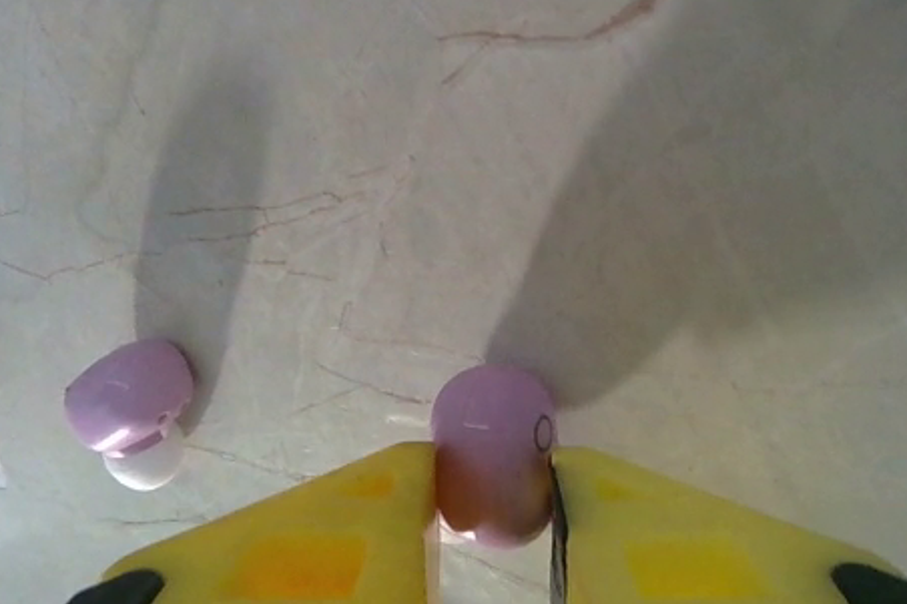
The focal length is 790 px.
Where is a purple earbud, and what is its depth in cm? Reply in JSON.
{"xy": [123, 406], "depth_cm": 11.7}
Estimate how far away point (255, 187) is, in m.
0.110
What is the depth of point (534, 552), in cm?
10.9
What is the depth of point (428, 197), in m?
0.099
